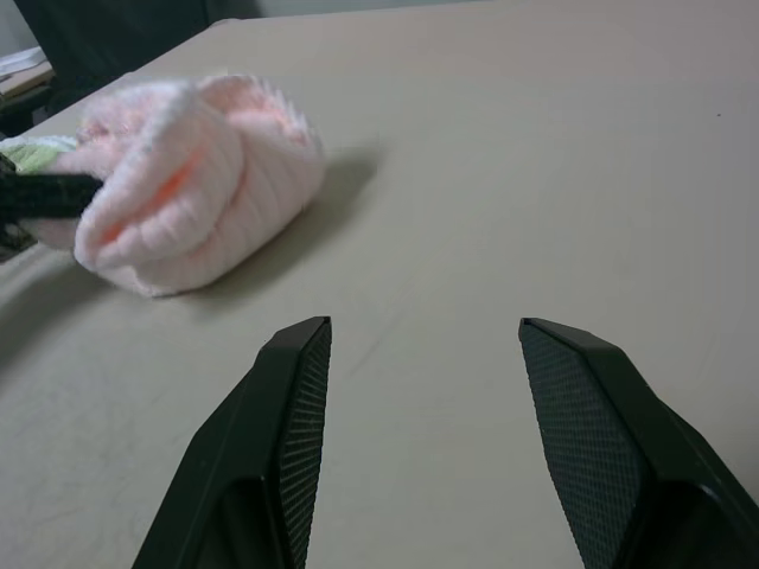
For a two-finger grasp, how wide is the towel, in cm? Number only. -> 14.9
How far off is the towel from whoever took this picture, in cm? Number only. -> 24.2
